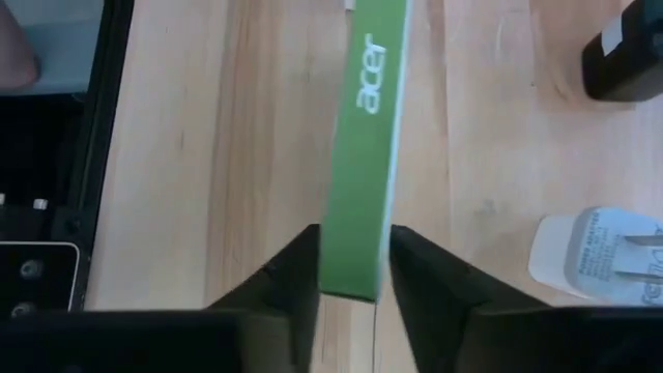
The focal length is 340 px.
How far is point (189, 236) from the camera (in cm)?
18.1
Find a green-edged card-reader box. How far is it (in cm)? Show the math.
Location: (365, 159)
Edges: (335, 145), (397, 151)
Size in pixels = sqrt((397 - 335)^2 + (151 - 145)^2) = 62 px
Real size: about 1.5 cm
Depth = focal length * real size / size in pixels = 340 * 1.5 / 62 = 8.2 cm
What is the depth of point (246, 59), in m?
0.196
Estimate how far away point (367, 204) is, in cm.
8.1
